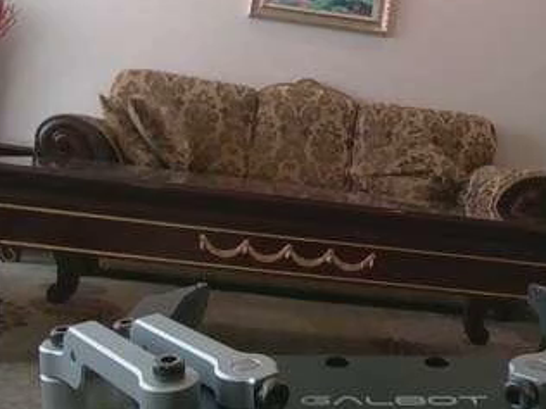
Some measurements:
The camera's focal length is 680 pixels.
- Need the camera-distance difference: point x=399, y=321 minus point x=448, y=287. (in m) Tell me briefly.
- Around 0.99 m deeper.
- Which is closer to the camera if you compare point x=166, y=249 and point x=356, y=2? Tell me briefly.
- Point x=166, y=249 is the nearer one.
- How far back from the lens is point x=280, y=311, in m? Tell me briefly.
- I'd say 2.73 m.
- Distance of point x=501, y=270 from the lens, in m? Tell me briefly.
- Roughly 1.76 m from the viewpoint.
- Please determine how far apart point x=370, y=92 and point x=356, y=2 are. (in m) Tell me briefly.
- My estimate is 0.52 m.
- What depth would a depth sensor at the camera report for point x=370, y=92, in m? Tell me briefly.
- Point x=370, y=92 sits about 3.81 m away.
